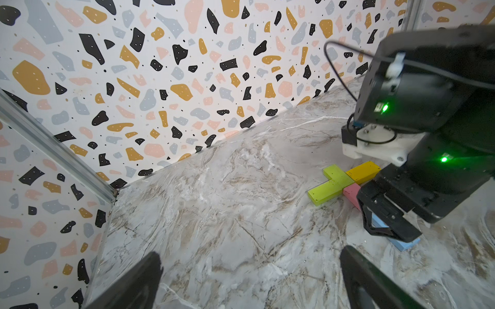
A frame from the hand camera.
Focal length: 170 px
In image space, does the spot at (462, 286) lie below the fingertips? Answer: Yes.
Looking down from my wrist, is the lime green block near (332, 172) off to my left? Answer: No.
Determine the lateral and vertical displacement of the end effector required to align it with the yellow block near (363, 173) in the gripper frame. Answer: Right 24.2cm, down 9.1cm.
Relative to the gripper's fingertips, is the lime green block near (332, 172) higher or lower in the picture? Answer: Higher.
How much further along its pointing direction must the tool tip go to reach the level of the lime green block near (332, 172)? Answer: Around 25.7cm.
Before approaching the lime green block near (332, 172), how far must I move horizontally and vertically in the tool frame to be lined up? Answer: Right 18.9cm, down 10.0cm.
